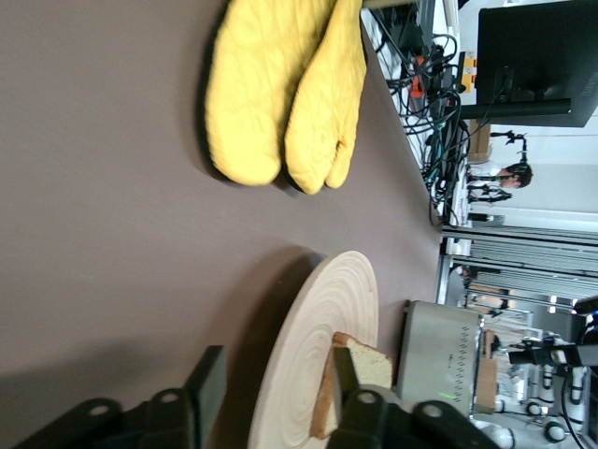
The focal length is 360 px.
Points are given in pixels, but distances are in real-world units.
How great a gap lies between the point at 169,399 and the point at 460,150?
131.9 centimetres

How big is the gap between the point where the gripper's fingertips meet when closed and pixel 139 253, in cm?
10.0

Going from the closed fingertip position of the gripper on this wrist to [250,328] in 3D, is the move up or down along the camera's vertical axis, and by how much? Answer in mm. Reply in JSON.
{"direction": "down", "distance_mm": 22}

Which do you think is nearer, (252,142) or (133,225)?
(133,225)

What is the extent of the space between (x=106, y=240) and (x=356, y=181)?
14.61 inches

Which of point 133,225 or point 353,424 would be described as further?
point 133,225

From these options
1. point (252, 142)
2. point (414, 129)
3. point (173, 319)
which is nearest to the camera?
point (173, 319)

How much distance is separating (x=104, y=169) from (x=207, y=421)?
4.95 inches

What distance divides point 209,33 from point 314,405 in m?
0.37

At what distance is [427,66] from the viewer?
2.315 feet

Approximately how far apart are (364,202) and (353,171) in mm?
71

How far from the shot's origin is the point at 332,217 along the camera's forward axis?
436 millimetres

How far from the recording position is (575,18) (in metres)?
0.90

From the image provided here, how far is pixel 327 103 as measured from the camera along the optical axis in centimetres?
30.0

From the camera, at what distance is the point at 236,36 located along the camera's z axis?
0.763ft

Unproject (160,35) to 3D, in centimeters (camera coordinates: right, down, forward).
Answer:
(-7.8, -10.6, 19.7)

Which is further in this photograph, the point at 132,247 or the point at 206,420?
the point at 132,247

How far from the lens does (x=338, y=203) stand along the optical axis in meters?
0.45

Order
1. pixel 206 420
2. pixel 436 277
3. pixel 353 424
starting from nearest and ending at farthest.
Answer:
1. pixel 353 424
2. pixel 206 420
3. pixel 436 277

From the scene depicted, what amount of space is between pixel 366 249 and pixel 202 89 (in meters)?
0.40

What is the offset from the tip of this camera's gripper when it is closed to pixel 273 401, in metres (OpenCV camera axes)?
(-0.012, 0.075, 0.122)

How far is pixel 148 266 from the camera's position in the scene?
0.21 metres

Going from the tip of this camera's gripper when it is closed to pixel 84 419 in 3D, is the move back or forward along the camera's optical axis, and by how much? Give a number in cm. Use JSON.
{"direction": "back", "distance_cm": 6.3}

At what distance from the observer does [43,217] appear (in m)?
0.15

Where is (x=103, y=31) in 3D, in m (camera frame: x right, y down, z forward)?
(-0.094, -0.093, 0.169)

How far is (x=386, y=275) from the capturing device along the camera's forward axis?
0.71m

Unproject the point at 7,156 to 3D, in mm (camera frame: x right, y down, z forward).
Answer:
(-116, -28, 141)
